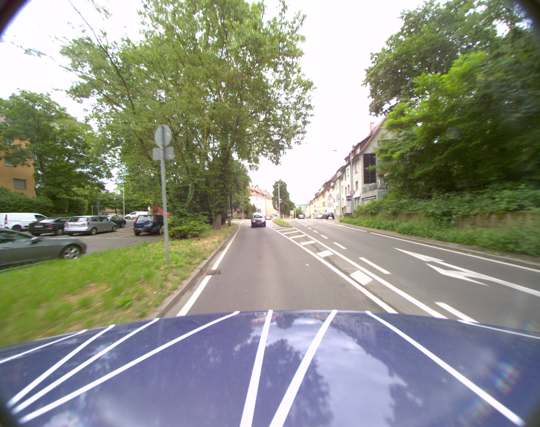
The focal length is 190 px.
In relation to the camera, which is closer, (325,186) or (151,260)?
(151,260)

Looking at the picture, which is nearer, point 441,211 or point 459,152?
point 441,211

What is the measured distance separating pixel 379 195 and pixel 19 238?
26887mm

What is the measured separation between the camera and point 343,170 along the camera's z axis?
39.2 m

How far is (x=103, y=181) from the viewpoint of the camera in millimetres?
29810

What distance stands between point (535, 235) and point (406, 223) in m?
6.96

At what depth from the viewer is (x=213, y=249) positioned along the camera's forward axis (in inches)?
332

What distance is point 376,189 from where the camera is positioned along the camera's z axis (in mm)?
24177

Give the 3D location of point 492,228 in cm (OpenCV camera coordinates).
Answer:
(844, 49, 724)

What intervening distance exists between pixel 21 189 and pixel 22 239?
32252mm

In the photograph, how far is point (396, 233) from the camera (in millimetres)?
11621

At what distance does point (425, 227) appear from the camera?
9340mm

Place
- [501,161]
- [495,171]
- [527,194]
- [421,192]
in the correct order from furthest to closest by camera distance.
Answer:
[421,192]
[495,171]
[501,161]
[527,194]

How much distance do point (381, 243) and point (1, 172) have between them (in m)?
41.0

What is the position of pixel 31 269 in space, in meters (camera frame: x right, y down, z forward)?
(-6.69, 1.51, 5.31)

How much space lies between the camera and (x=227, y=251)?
8570 millimetres

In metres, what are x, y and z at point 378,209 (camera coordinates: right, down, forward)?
(9.25, -0.57, 16.27)

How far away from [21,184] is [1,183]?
2115mm

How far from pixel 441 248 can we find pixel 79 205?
4035 centimetres

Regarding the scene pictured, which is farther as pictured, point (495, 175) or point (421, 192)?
point (421, 192)

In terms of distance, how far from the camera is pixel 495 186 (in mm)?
8732

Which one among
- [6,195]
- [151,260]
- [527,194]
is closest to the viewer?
[151,260]

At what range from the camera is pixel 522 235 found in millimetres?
5973
